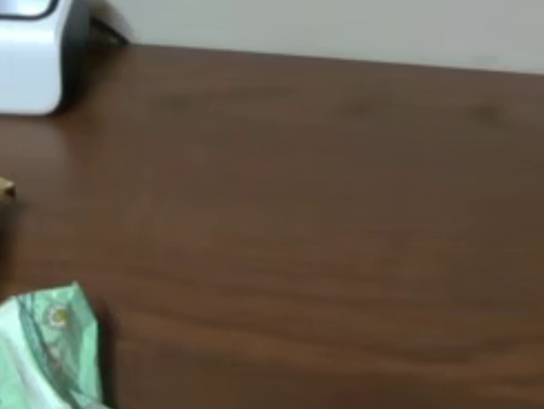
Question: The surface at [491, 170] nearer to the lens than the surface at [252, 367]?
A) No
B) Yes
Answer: A

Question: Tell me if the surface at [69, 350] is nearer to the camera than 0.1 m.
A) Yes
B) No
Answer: B

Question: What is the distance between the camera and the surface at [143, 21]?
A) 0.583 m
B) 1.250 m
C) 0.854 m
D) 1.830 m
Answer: A

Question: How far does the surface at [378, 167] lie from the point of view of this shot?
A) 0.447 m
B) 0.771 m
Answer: A

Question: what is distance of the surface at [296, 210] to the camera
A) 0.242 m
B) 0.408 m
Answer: B

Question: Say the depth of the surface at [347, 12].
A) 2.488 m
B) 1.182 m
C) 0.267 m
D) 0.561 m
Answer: D

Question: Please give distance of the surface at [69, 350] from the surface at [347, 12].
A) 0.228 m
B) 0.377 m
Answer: B

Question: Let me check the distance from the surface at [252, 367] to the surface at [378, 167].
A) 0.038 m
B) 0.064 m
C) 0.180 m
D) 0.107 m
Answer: C

